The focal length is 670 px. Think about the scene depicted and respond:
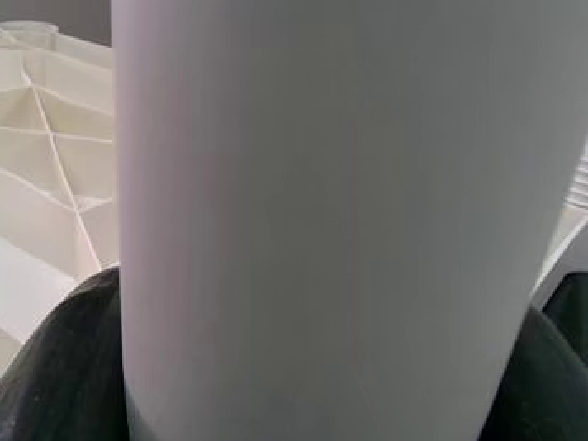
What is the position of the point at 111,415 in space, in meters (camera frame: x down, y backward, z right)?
(0.018, -0.060, -0.017)

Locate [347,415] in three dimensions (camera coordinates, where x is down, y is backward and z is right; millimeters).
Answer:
(16, -55, 4)

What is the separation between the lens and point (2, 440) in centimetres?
5.5

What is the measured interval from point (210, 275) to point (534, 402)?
32 millimetres

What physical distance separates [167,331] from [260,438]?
0.012 m

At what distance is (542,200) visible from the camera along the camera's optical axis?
56mm

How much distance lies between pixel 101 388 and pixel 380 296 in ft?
0.091

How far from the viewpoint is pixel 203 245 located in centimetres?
5.3

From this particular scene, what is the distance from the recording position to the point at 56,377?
0.197 ft

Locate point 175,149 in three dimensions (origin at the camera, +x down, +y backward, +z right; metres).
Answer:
(-0.006, -0.052, -0.009)

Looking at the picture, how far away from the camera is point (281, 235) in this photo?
5.2cm

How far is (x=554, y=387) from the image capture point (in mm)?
63

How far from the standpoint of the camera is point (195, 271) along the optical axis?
5.3 centimetres

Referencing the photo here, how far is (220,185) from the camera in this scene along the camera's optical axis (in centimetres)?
5.2

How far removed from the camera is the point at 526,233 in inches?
2.20
